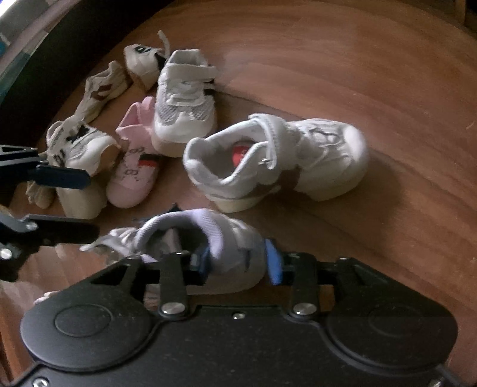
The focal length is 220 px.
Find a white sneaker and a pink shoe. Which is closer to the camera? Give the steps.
White sneaker: pixel (264, 155), depth ~ 14.6 cm
Pink shoe: pixel (131, 183), depth ~ 23.5 cm
Depths: 14.6 < 23.5
Answer: white sneaker
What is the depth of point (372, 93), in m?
0.216
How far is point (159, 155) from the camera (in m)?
0.252
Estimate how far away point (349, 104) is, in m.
0.219
